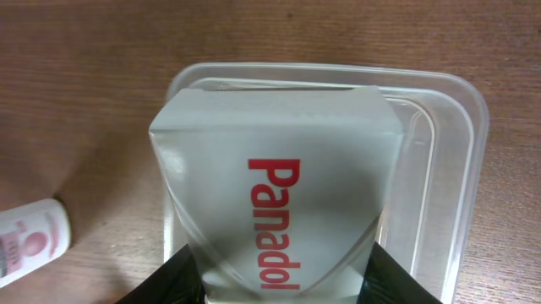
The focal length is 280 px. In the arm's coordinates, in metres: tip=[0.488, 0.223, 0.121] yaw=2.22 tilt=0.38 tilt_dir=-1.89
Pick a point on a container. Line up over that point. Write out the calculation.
Container: pixel (438, 104)
Spot straight below the gripper: (267, 251)
Error right in the image: about 0.094 m
Error up in the image: about 0.057 m
Image right, in the arm's axes = (cos(yaw), sin(yaw)) = (cos(2.22), sin(2.22)) = (-0.605, 0.797)
Image up, in the arm's axes = (-sin(yaw), cos(yaw)) = (-0.797, -0.605)
Move = error right * image right + error up * image up = 0.094 * (-0.605, 0.797) + 0.057 * (-0.797, -0.605) = (-0.102, 0.040) m
Target = tip + move = (0.488, 0.223) + (-0.102, 0.040) = (0.386, 0.263) m
Length of the move = sqrt((-0.102)^2 + 0.040^2) = 0.110 m
Lined up before the move (within 0.02 m)? 0.110 >= 0.02, so no
